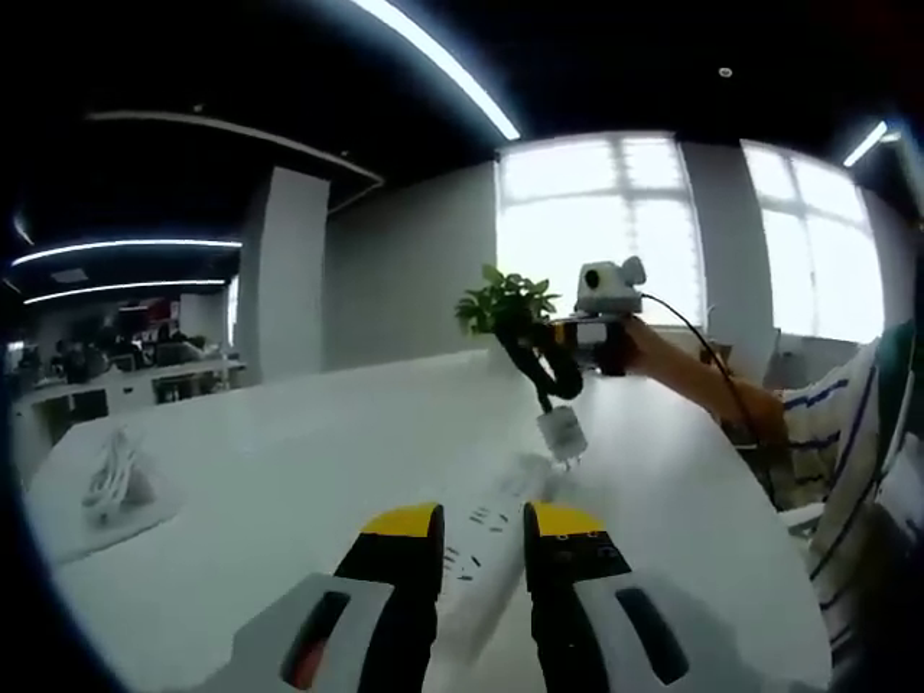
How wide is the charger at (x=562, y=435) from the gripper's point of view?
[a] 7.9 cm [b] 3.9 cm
[b]
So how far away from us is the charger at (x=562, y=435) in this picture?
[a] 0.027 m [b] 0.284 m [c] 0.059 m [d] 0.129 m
[b]
